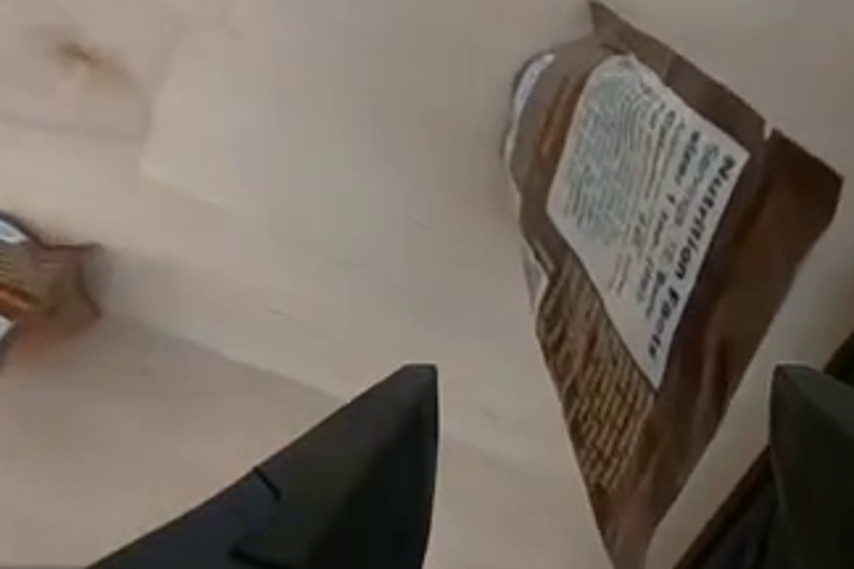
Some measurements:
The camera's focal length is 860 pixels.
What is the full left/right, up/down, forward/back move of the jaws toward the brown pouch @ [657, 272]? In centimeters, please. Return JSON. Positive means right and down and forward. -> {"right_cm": 1.0, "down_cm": -0.6, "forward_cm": 2.6}
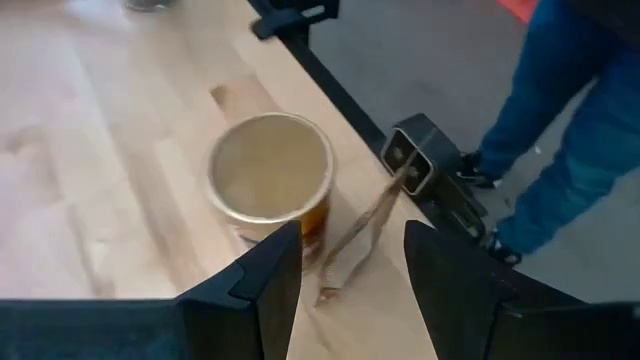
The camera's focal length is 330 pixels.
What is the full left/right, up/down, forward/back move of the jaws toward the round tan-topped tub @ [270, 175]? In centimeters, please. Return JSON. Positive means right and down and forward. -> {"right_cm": -3.3, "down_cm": -1.0, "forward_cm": 3.8}
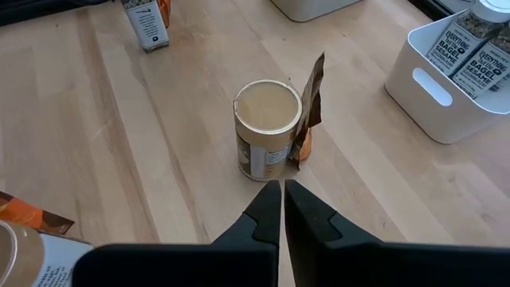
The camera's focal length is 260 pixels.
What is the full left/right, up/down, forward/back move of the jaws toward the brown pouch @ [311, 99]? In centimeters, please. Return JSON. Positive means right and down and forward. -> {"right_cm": 3.7, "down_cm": -1.4, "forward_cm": 13.1}
